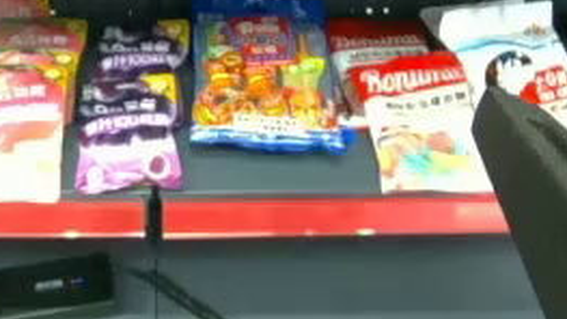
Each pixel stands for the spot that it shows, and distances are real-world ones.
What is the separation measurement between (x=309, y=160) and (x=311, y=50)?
0.144m

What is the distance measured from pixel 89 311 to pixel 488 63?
0.623 m

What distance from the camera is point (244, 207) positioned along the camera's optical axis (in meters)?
0.715

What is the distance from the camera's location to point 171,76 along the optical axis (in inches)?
31.01

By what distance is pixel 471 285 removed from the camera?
1.178 meters

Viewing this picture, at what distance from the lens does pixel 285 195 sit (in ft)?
2.382

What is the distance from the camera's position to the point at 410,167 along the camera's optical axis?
30.03 inches

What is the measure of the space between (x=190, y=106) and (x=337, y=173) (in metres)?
0.174

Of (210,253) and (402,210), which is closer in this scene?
(402,210)

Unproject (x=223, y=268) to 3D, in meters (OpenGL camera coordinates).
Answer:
(-0.100, -0.171, -1.118)

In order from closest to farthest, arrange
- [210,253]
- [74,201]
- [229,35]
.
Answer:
[74,201] → [229,35] → [210,253]

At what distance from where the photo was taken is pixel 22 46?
78.3cm

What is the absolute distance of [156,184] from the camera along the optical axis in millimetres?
699

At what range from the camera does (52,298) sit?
3.255 ft

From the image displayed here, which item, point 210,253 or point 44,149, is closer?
point 44,149

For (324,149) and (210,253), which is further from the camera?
(210,253)

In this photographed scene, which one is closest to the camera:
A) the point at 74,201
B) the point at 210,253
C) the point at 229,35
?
the point at 74,201

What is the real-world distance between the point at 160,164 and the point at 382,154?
0.757 ft

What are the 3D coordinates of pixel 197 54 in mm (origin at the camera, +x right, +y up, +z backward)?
(-101, 118, -799)

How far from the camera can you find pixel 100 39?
844mm

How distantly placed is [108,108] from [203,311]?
0.414m

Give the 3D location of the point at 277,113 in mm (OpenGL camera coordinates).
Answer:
(-11, 48, -758)

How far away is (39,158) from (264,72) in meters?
0.263
